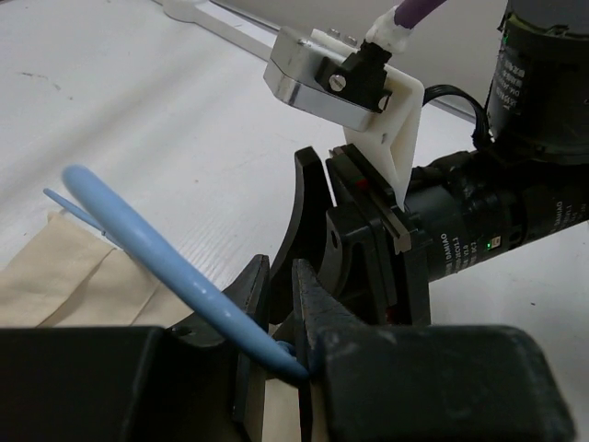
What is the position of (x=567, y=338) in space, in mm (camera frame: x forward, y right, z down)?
(295, 224, 93)

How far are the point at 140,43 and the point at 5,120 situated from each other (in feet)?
0.576

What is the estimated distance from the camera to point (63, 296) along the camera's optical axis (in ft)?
0.758

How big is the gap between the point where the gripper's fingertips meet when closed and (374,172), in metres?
0.056

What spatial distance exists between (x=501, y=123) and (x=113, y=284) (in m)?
0.242

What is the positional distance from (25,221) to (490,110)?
0.992 ft

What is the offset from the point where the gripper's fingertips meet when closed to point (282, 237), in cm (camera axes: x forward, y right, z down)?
(14.6, -0.7, -0.7)

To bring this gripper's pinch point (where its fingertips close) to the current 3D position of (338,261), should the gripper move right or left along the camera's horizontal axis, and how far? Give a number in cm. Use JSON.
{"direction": "right", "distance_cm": 2.3}

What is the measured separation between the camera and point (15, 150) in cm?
29.2

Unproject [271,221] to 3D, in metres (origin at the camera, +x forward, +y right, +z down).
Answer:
(0.303, -0.021, -0.004)

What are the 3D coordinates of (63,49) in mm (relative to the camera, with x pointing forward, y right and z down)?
(380, -249, -189)

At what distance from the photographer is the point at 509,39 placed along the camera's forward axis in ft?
0.424

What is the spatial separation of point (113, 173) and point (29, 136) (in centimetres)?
8.1

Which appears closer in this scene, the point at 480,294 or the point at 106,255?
the point at 106,255

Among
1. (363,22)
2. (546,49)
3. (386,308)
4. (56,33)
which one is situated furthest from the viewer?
(363,22)

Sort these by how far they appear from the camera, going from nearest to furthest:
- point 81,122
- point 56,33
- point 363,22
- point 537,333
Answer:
point 537,333 → point 81,122 → point 56,33 → point 363,22

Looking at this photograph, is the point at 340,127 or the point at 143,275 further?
the point at 340,127

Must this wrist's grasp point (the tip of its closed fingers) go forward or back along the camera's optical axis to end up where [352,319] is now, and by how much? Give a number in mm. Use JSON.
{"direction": "back", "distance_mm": 66}

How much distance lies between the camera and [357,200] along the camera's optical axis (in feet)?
0.491

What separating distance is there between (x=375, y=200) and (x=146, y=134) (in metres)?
0.261

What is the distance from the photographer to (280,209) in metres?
0.313

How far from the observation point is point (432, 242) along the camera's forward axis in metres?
0.156

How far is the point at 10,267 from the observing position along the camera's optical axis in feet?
0.773

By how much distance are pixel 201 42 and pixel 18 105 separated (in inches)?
8.46

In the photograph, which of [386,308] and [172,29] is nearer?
[386,308]

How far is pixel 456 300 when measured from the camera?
294 millimetres

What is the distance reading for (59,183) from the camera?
0.282 m
